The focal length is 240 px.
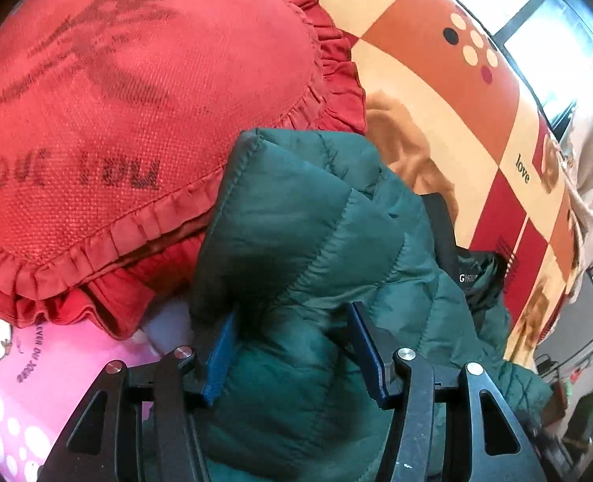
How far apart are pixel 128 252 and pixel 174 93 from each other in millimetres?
88

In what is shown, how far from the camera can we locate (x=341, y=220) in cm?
12.0

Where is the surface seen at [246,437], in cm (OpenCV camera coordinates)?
(-2.4, 9.4, 8.7)

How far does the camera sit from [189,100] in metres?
0.106

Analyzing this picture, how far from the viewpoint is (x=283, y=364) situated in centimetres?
10.7

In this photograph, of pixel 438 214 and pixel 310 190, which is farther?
pixel 438 214

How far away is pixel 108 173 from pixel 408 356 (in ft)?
0.493

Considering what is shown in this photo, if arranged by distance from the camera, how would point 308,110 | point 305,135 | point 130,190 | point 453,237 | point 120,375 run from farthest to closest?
point 453,237 → point 308,110 → point 305,135 → point 130,190 → point 120,375

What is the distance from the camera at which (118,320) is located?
4.07 inches

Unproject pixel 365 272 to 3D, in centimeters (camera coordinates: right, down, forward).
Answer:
(3.8, 1.7, 12.9)

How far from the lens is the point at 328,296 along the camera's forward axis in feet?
0.399

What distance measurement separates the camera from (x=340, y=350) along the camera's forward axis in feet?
0.381

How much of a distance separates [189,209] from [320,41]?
0.232 m

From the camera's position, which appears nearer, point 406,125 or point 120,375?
point 120,375

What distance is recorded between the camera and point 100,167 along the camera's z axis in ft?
0.276

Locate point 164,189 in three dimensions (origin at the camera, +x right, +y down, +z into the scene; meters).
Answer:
(-0.068, -0.027, 0.110)

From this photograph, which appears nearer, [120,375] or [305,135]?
[120,375]

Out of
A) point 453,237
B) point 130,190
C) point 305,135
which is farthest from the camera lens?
point 453,237

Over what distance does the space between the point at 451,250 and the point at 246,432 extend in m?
0.224

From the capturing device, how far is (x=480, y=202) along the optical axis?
26.5 cm

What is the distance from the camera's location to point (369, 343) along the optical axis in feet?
0.284

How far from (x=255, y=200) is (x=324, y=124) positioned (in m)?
0.130

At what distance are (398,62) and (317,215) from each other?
251 mm
